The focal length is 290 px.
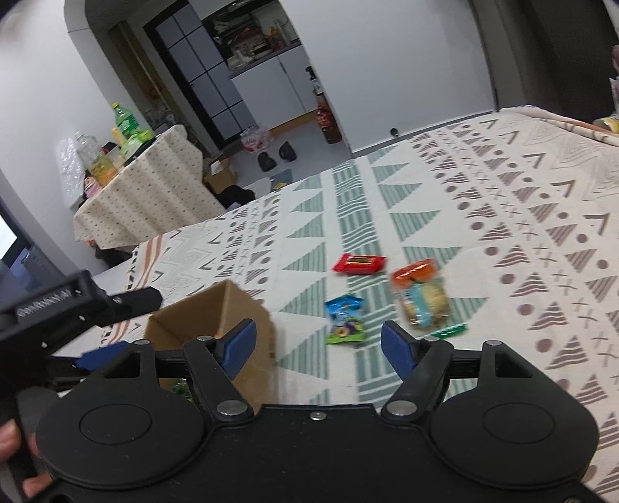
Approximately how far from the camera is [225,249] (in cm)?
59.1

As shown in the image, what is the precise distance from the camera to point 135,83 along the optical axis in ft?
7.599

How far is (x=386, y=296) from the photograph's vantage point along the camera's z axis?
0.324 meters

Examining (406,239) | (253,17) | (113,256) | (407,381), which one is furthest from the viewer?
(253,17)

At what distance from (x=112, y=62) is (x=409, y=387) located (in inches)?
142.98

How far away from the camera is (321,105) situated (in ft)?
5.759

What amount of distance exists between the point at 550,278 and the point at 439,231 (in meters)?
0.163

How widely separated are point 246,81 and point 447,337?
2646mm

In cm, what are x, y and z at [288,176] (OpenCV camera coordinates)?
(-18.2, -48.9, 176.8)

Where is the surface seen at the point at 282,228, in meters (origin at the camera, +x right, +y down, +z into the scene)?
(-0.064, -0.047, 0.531)

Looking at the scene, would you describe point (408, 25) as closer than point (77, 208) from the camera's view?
Yes

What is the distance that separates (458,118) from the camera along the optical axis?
132.8 cm

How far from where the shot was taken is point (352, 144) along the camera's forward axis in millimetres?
1485

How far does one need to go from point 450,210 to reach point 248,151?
2433mm

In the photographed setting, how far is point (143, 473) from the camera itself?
1.25 inches

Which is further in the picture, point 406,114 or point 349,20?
point 406,114

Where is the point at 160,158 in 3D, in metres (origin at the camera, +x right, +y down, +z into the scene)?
(-0.519, -0.318, 0.819)

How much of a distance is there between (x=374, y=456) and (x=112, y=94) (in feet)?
6.572

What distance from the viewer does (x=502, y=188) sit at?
1.153ft

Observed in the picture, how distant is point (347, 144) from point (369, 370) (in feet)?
4.805

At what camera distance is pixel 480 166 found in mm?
402

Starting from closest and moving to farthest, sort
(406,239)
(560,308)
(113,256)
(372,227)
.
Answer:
(560,308) → (406,239) → (372,227) → (113,256)

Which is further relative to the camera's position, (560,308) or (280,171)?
(280,171)
